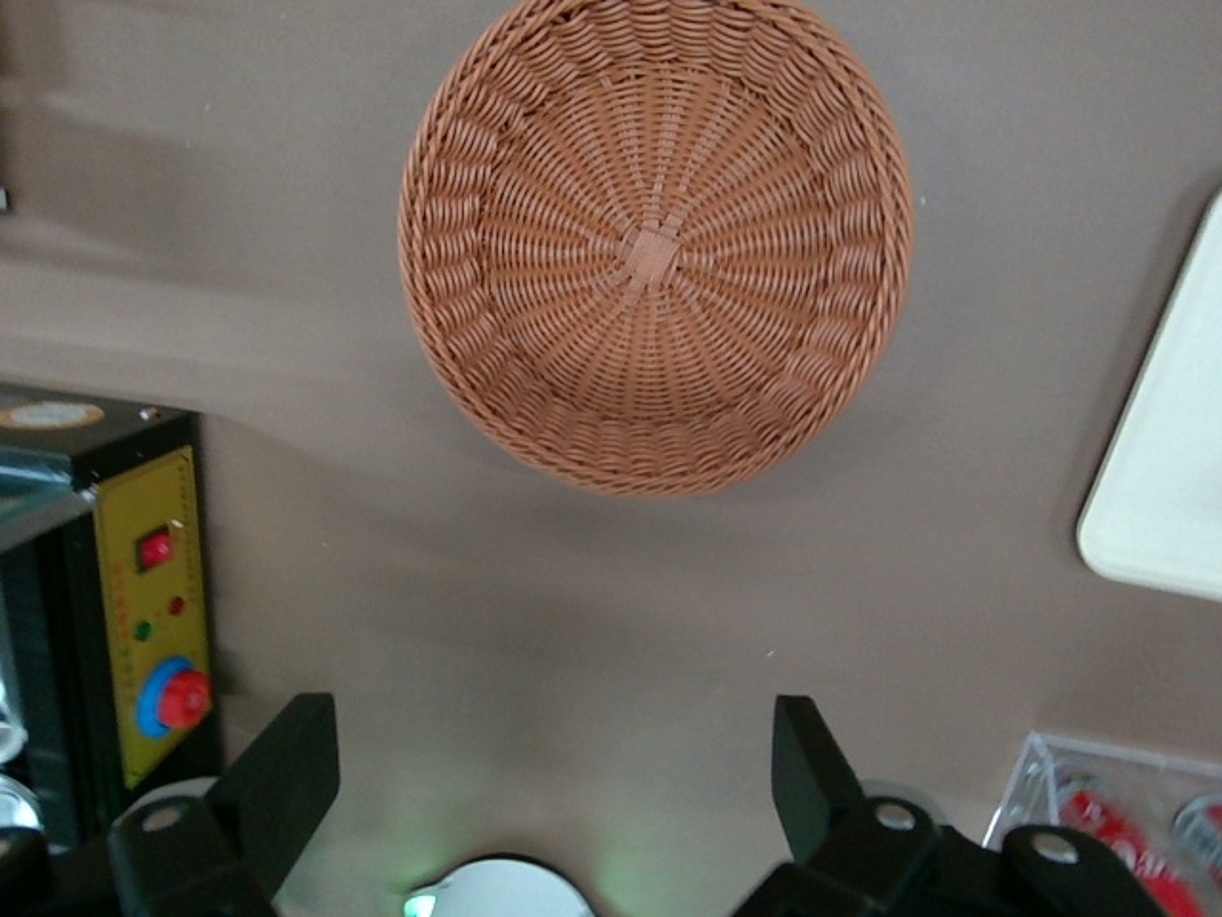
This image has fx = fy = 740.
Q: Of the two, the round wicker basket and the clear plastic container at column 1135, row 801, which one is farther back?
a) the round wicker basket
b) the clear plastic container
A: b
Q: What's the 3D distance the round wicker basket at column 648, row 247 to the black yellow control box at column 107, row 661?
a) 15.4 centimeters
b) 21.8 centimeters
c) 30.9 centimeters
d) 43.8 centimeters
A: d
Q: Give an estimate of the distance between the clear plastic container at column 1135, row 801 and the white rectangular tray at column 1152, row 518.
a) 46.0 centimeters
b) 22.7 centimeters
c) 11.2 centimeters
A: b
